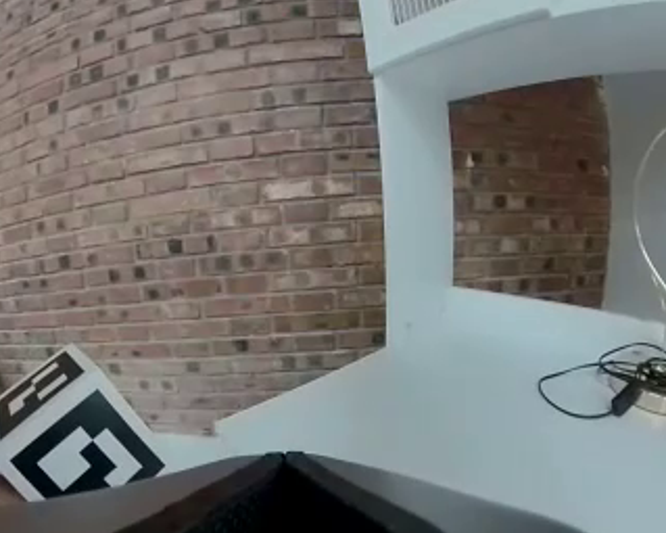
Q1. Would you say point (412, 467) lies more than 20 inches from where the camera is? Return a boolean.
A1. false

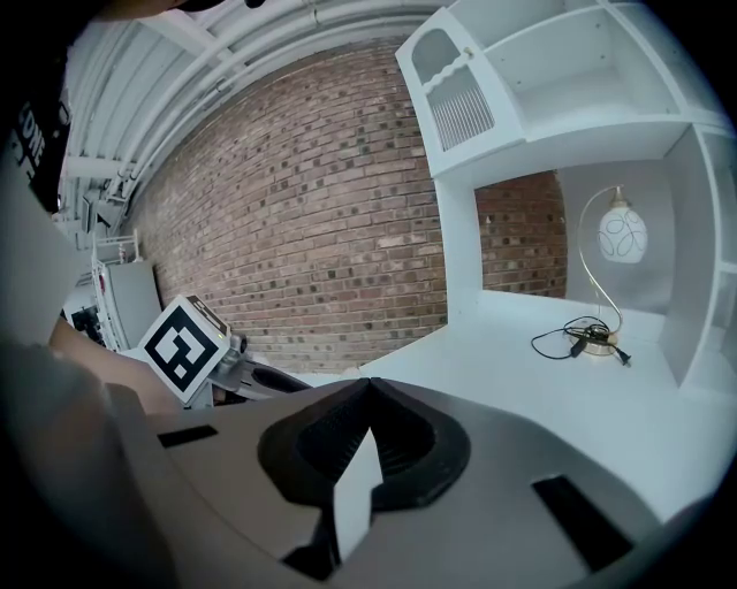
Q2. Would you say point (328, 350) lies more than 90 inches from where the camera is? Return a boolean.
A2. false

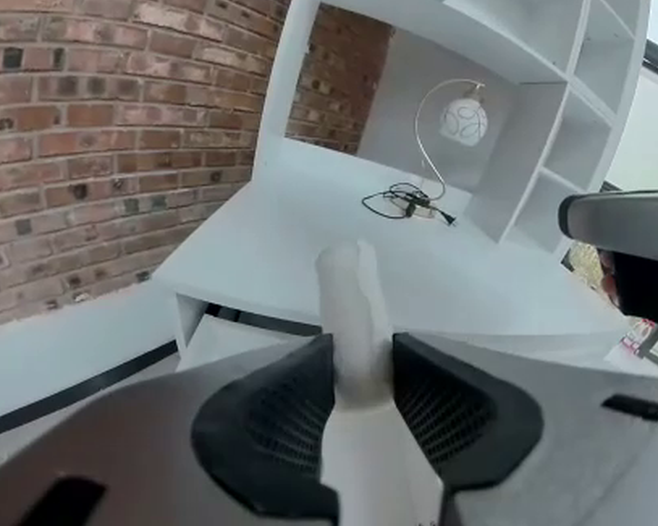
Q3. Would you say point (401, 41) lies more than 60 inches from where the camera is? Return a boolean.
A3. false

